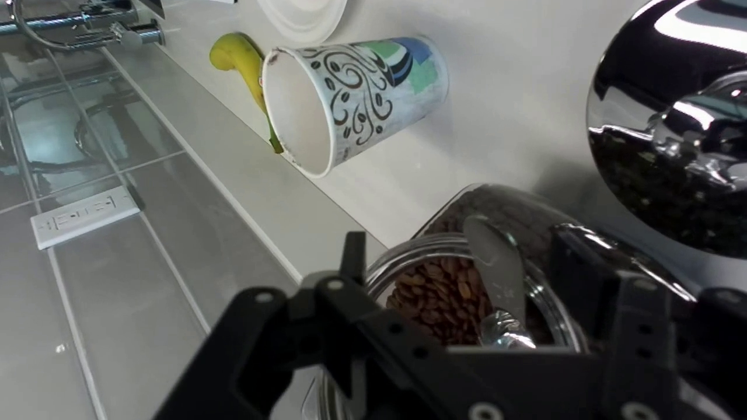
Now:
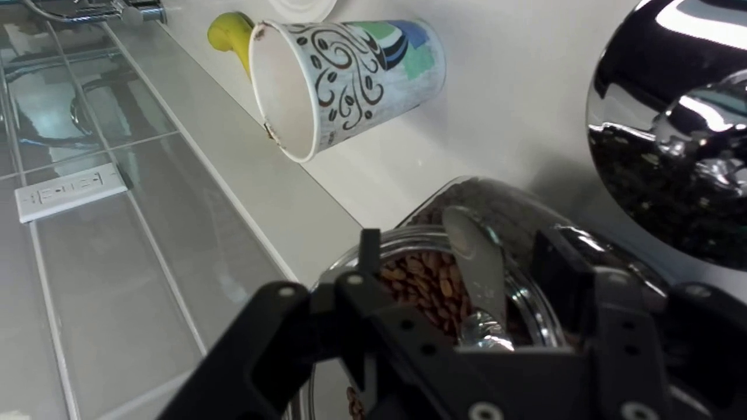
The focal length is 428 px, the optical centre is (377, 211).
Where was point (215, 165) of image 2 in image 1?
[223, 182]
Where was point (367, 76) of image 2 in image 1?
[377, 93]
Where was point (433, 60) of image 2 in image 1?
[436, 74]
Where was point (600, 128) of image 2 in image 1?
[599, 130]
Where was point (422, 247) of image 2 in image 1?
[440, 254]
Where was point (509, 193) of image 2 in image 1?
[518, 197]
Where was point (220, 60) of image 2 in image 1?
[222, 79]
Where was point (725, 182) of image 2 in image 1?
[719, 178]
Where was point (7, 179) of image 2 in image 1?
[20, 208]
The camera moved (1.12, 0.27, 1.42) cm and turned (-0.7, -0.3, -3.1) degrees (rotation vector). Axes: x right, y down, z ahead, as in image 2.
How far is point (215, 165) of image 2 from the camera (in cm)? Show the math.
Same point in image 1: (223, 182)
Lens distortion: small
With the camera's turn undone = (223, 182) rotated by (0.7, 0.3, 3.1) degrees = (227, 169)
Parallax in x = 227 - 215 = 12 px
Pixels from centre = 227 - 377 = -150 px
Depth = (focal length * move right - pixels from centre * move ahead) / parallax = (428 * 1.12 - (-150) * 1.42) / 12 = (479.36 - (-213)) / 12 = 692.36 / 12 = 57.7 cm
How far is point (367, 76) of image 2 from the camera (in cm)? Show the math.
Same point in image 1: (377, 93)
Lens distortion: small
With the camera's turn undone = (377, 93) rotated by (0.7, 0.3, 3.1) degrees = (386, 88)
Parallax in x = 386 - 367 = 19 px
Pixels from centre = 386 - 377 = 9 px
Depth = (focal length * move right - pixels from centre * move ahead) / parallax = (428 * 1.12 - 9 * 1.42) / 19 = (479.36 - 12.78) / 19 = 466.58 / 19 = 24.6 cm
